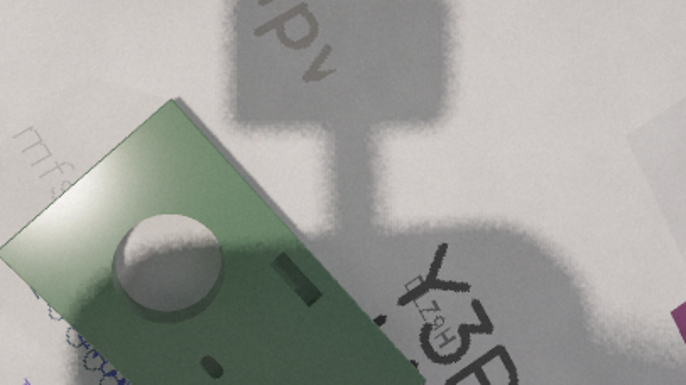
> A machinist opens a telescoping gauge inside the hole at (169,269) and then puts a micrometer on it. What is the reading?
0.031 m
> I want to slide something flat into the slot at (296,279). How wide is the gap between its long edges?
0.006 m
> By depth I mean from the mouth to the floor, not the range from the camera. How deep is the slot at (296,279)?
0.004 m
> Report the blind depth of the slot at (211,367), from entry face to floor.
0.003 m
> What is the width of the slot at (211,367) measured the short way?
0.004 m
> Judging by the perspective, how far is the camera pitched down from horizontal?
74°
